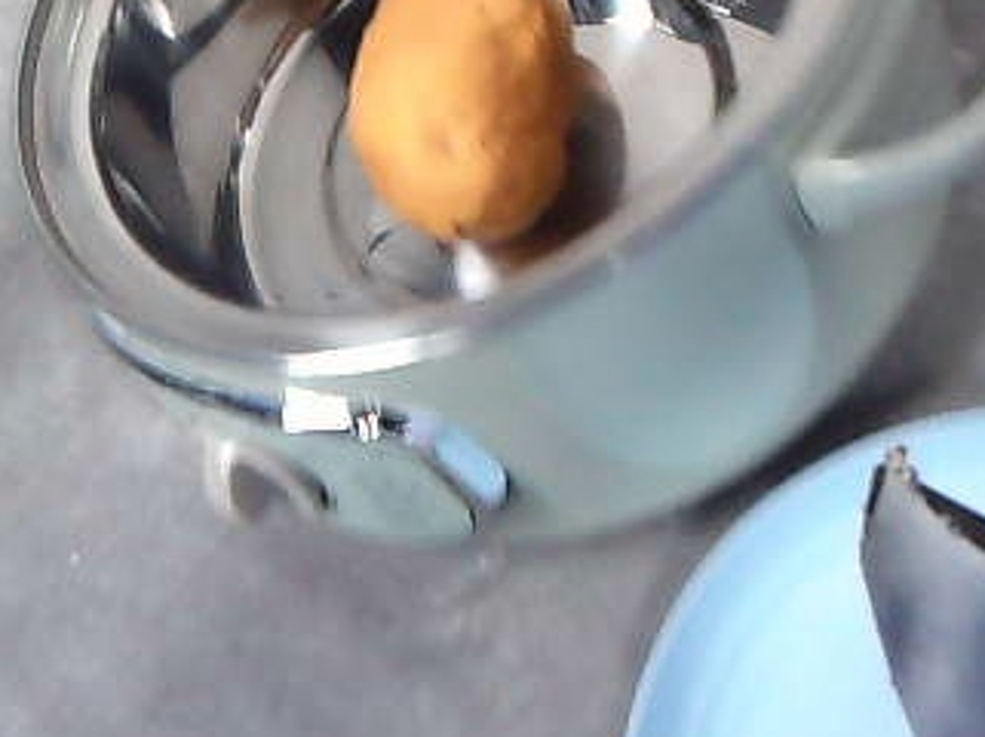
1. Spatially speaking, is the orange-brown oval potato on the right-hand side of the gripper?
Yes.
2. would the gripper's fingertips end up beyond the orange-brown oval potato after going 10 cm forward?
No.
